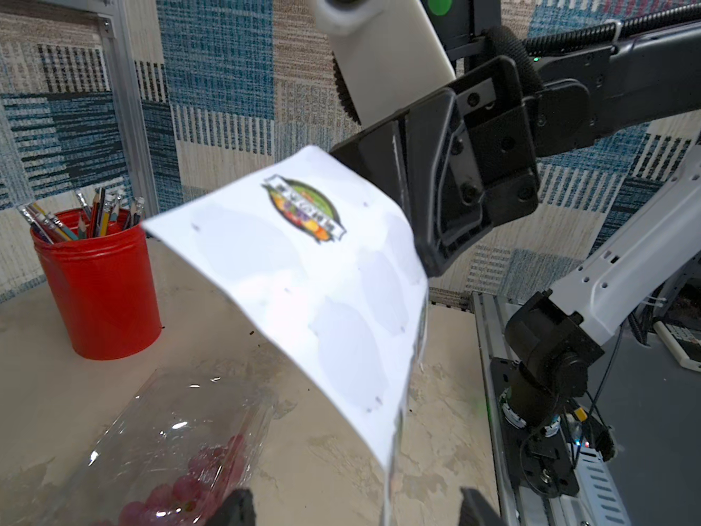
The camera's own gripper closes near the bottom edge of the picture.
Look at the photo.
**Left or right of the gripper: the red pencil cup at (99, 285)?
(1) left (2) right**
1

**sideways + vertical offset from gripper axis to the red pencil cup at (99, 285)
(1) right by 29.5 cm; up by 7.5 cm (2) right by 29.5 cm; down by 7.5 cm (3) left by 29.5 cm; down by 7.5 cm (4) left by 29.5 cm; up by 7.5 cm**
3

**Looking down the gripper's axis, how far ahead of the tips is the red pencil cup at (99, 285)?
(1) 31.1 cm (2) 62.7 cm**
1

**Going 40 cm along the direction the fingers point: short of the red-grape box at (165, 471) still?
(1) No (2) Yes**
1

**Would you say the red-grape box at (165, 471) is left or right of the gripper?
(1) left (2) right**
1

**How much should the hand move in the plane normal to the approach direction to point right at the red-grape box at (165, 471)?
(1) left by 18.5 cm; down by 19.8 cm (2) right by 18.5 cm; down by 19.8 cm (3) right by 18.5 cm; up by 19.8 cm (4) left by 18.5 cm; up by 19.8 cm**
1

